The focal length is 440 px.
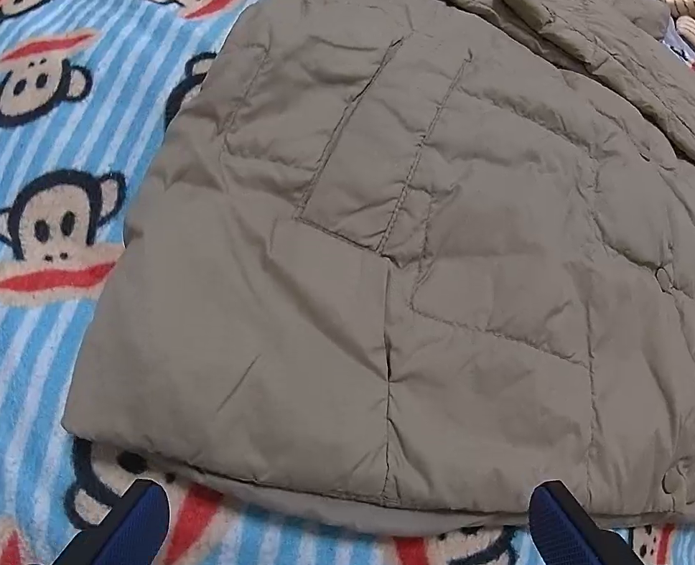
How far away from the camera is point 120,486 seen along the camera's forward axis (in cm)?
13.4

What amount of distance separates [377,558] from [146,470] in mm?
98

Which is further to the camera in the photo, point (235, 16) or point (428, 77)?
point (235, 16)

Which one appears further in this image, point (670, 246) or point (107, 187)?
point (670, 246)

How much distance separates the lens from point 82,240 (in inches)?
7.04

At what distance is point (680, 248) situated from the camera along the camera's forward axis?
250 mm

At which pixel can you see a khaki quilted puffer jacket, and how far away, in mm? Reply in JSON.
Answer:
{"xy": [451, 240], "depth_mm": 187}

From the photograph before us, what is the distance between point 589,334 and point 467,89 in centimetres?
14.3

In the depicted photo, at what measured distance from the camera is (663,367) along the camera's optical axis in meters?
0.198

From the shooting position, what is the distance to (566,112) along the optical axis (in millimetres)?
231

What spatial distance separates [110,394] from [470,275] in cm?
14.7

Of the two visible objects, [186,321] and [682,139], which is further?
[682,139]

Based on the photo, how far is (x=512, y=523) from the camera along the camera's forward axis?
164 millimetres

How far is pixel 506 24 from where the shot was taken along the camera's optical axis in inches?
10.92

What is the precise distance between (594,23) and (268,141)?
32.8 centimetres

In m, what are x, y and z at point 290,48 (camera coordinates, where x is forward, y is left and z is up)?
(0.192, 0.027, 0.114)

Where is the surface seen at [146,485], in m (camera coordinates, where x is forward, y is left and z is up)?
(0.092, 0.050, -0.048)

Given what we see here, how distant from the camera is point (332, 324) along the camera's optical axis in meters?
0.162
